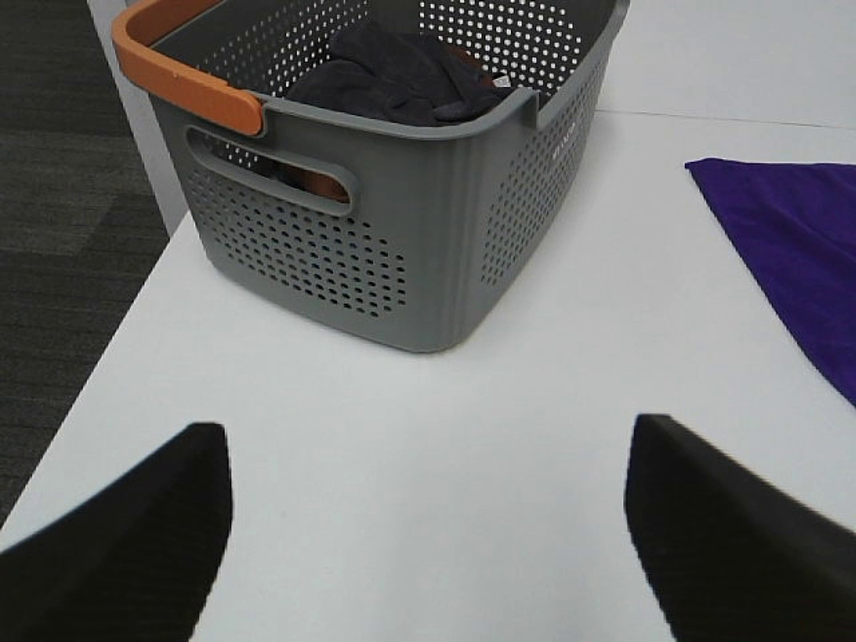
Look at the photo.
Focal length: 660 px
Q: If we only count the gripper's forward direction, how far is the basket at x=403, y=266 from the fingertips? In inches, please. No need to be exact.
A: 11
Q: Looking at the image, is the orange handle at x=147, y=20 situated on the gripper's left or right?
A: left
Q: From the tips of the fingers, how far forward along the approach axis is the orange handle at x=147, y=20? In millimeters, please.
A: 347
